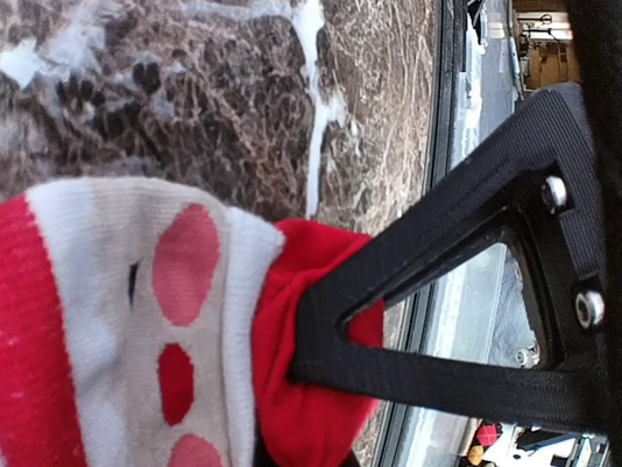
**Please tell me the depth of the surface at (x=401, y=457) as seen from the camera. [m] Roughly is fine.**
0.23 m

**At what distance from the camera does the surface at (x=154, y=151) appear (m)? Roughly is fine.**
0.06 m

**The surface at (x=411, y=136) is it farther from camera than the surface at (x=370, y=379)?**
yep

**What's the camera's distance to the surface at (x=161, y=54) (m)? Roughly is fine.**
0.06 m

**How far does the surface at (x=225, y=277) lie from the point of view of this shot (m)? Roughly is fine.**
0.07 m

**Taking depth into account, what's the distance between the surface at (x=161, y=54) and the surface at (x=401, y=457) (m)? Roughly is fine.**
0.26 m

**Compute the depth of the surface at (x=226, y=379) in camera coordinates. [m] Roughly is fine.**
0.07 m

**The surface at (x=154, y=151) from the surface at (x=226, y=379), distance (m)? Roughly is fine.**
0.04 m

